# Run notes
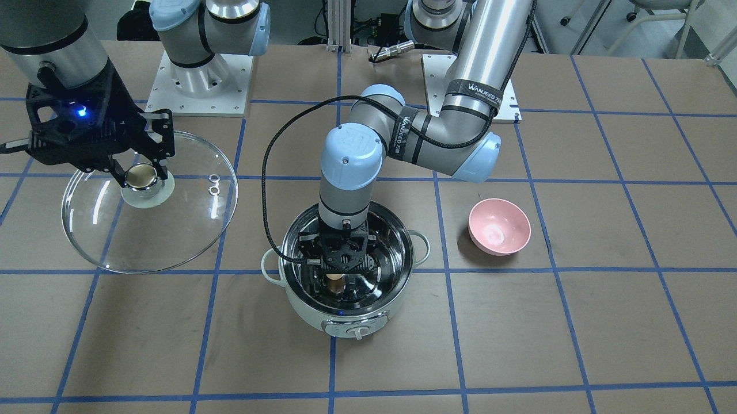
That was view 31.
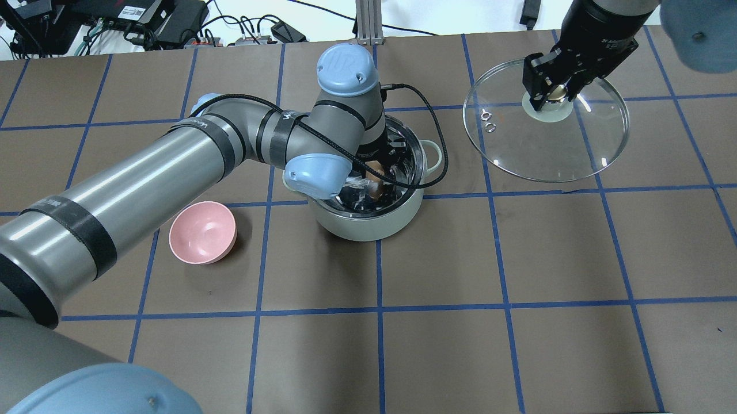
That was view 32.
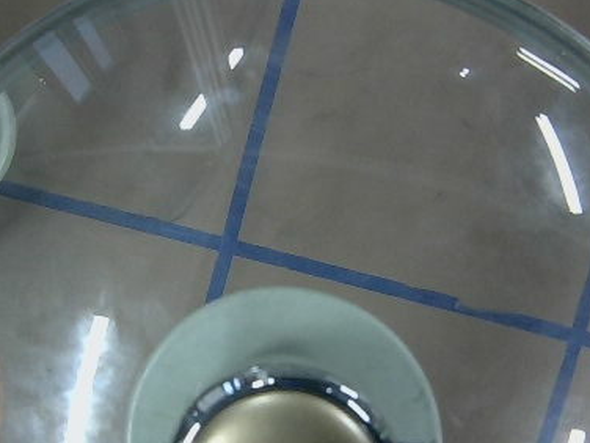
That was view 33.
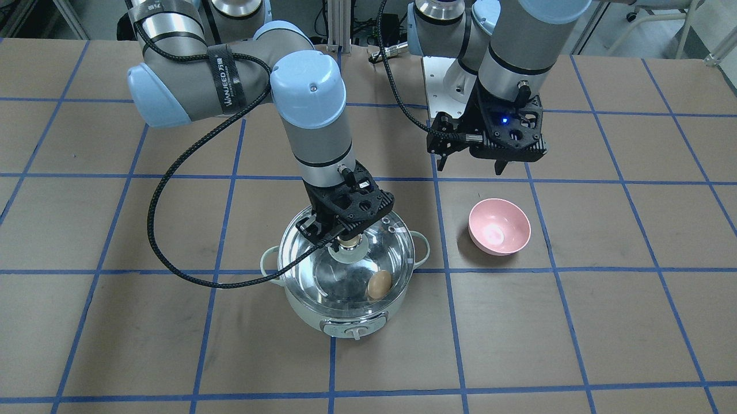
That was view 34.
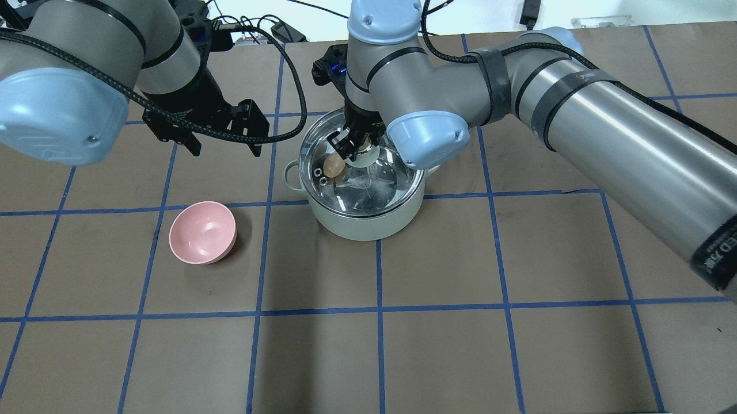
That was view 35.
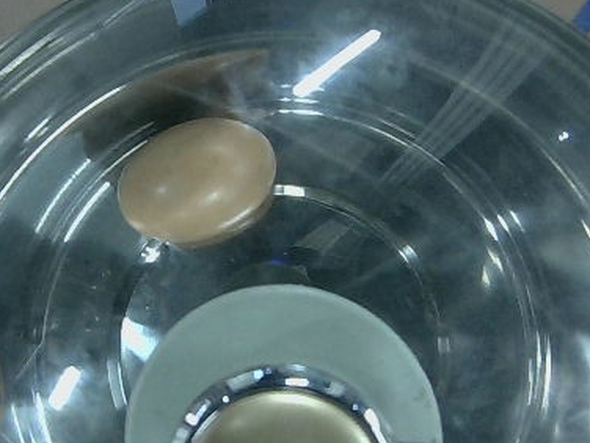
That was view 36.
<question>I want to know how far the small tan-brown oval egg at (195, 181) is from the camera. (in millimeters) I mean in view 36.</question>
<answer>Roughly 252 millimeters from the viewpoint.</answer>
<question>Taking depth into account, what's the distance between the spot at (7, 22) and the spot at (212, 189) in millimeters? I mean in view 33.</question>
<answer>It's about 169 millimeters.</answer>
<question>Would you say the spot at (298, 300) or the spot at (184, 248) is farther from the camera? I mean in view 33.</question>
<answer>the spot at (184, 248)</answer>
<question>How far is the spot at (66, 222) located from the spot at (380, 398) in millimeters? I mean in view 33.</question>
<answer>About 306 millimeters, straight-line.</answer>
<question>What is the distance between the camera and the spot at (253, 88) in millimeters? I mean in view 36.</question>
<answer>I'd estimate 230 millimeters.</answer>
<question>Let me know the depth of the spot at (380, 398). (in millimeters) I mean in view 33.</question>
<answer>Close to 161 millimeters.</answer>
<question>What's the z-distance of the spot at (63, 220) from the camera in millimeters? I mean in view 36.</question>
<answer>I'd say 238 millimeters.</answer>
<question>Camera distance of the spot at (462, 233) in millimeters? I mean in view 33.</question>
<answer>Roughly 471 millimeters.</answer>
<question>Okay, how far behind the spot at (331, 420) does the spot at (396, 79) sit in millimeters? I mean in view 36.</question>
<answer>I'd say 88 millimeters.</answer>
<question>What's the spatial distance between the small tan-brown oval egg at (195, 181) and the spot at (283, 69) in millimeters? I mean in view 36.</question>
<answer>Looks like 54 millimeters.</answer>
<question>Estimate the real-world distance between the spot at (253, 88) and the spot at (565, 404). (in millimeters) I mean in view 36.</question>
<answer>Best guess: 135 millimeters.</answer>
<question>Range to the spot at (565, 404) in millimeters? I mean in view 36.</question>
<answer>Roughly 226 millimeters from the viewpoint.</answer>
